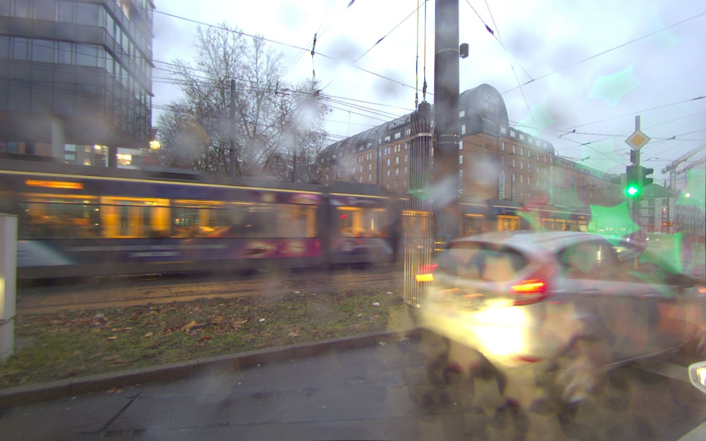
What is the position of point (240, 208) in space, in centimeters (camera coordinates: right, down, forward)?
(-395, -46, 1240)

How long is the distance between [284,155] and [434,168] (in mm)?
36201

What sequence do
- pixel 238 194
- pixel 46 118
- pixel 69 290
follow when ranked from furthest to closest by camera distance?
pixel 46 118, pixel 238 194, pixel 69 290

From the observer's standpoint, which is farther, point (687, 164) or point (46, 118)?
point (46, 118)

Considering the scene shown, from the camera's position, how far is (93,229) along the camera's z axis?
10.3m

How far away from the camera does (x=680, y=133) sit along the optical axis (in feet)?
31.2

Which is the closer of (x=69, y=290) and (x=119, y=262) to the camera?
(x=69, y=290)

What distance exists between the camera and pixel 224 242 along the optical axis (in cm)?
1208

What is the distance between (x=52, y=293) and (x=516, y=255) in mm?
11686

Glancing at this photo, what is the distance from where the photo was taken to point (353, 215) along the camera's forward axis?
15.2 m

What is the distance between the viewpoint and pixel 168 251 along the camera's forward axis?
11171 mm

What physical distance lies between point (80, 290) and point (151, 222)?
2.82 m

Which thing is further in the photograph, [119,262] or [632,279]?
[119,262]

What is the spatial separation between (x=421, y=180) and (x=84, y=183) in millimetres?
9630

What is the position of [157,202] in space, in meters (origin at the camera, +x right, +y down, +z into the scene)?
(-6.06, -0.61, 11.08)

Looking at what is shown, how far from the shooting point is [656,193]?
9.85 meters

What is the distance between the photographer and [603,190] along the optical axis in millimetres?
10533

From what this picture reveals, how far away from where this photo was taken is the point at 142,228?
35.6 feet

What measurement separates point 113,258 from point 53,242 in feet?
4.66

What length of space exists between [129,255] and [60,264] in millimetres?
1590

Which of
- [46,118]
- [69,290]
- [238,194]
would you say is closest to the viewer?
[69,290]

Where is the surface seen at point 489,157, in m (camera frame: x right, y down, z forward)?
(25.24, -11.92, 68.40)

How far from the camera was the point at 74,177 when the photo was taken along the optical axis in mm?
10038
